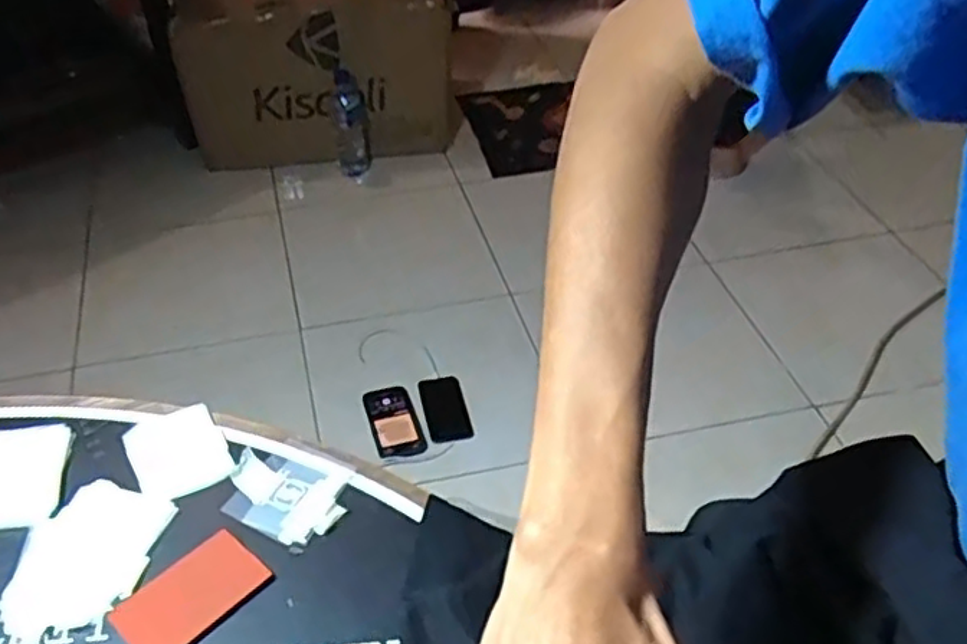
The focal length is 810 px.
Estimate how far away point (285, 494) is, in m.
0.532
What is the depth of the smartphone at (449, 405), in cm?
132.3
